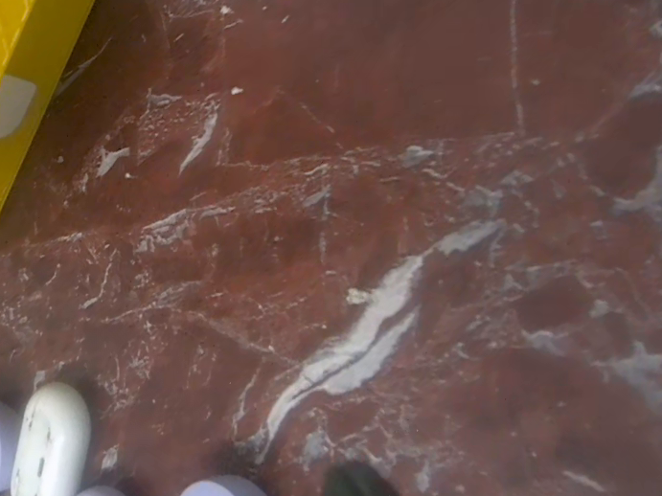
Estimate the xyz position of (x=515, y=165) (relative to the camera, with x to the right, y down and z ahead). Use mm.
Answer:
(58, -28, 255)

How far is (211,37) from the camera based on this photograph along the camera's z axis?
1.026ft

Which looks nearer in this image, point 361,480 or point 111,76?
point 361,480

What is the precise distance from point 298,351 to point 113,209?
12.2 cm

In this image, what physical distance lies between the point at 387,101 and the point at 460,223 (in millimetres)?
51

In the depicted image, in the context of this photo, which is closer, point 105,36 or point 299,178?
point 299,178

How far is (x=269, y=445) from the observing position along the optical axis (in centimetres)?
29.0

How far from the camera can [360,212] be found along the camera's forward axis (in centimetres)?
27.7

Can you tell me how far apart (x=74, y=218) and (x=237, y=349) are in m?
0.122

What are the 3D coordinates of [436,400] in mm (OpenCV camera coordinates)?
(31, 47, 263)

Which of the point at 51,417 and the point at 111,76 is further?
the point at 111,76

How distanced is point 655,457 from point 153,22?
255 mm

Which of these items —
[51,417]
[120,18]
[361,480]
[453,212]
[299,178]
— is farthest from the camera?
[120,18]

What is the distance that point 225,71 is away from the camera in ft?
1.010

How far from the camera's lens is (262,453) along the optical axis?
291 mm

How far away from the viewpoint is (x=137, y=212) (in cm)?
32.7

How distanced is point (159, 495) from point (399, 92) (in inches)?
7.81

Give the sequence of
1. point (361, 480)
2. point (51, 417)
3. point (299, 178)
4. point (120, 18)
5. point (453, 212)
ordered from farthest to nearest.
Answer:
point (120, 18) → point (51, 417) → point (299, 178) → point (453, 212) → point (361, 480)

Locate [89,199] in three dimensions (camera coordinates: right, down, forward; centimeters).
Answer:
(-13.0, -2.2, 34.3)

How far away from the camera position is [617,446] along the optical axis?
24.2 centimetres

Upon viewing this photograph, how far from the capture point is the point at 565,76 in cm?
25.0

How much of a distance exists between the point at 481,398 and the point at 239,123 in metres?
0.137

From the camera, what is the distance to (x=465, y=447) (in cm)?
25.9
